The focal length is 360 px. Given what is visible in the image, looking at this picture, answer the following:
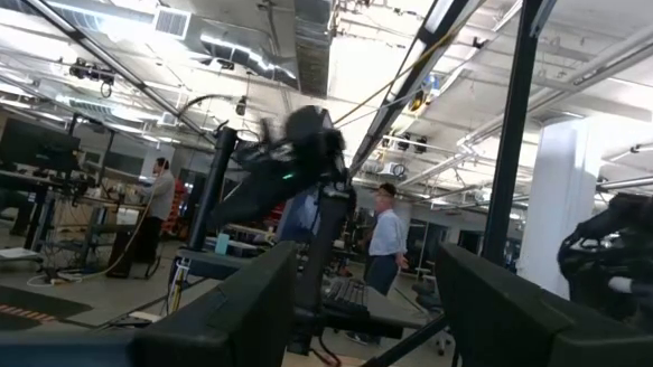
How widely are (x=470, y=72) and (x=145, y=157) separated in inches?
153.02

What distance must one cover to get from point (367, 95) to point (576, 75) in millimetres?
1826

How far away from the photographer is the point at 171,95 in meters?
4.64

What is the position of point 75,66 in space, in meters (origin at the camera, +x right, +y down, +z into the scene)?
(-2.928, -1.365, 4.300)

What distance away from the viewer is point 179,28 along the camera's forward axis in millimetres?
3024

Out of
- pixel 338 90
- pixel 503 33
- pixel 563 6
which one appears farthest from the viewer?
pixel 338 90

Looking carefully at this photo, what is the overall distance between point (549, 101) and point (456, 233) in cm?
230.8

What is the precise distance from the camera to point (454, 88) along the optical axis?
3322mm

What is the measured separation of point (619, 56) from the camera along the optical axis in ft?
7.13

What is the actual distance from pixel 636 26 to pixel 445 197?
9.073ft

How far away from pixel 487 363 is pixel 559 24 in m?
2.87

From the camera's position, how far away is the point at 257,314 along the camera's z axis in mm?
67

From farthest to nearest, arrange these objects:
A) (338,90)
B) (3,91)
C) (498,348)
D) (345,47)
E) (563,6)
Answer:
1. (3,91)
2. (338,90)
3. (345,47)
4. (563,6)
5. (498,348)

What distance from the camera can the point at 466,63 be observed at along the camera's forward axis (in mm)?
2934

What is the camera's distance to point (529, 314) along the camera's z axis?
0.06 metres

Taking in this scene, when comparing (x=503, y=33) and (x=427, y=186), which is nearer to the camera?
(x=503, y=33)

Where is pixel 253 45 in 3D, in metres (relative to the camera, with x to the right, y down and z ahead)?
(-0.611, -1.164, 3.094)

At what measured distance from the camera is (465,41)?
2.73 meters

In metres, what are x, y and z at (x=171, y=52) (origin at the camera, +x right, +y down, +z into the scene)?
(-1.425, -1.213, 3.395)

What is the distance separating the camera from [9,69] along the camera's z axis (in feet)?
14.46

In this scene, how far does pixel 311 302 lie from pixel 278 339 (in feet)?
1.92

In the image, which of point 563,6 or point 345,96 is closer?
point 563,6

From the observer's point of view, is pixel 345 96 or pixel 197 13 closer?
pixel 197 13
